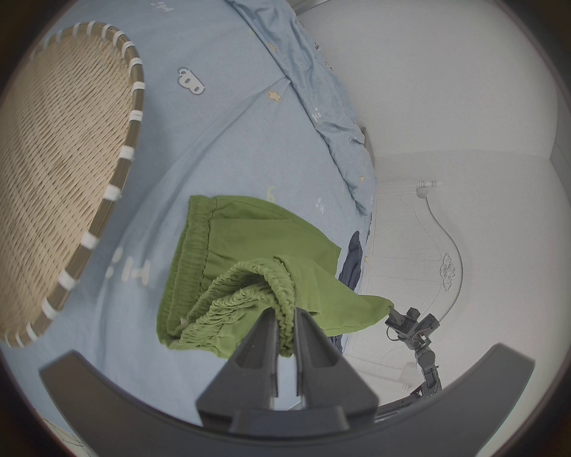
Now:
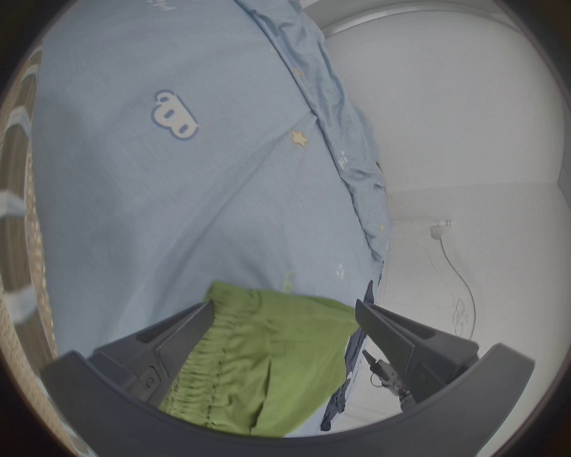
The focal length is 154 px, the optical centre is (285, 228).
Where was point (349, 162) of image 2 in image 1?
[322, 117]
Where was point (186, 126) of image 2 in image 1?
[198, 87]
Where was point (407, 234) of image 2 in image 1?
[393, 193]
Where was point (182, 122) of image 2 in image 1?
[195, 85]
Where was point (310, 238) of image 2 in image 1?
[287, 167]
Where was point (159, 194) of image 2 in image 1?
[185, 121]
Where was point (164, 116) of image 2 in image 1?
[185, 82]
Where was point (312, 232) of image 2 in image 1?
[288, 163]
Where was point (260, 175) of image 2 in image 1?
[245, 117]
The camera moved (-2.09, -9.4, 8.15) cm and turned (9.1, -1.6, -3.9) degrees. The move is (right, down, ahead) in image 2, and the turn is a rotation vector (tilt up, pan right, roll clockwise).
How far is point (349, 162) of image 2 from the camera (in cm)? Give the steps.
Same point in image 1: (322, 117)
Lens distortion: too large to triangulate
Depth ≈ 36.8 cm
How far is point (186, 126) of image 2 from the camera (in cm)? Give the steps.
Same point in image 1: (198, 87)
Lens distortion: too large to triangulate
Depth ≈ 10.5 cm
